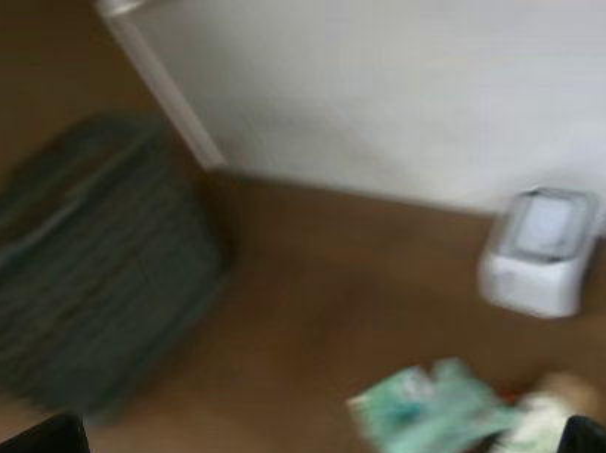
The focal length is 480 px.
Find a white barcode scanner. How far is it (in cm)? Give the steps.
Location: (537, 256)
Edges: (521, 312), (558, 187)
Span in pixels = sqrt((558 - 521)^2 + (312 - 187)^2) = 130 px
Actual span: about 14.4 cm
Distance = focal length * actual span / span in pixels = 480 * 14.4 / 130 = 53.2 cm
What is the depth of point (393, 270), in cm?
66.7
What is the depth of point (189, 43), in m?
0.88
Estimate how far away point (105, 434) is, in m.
0.67
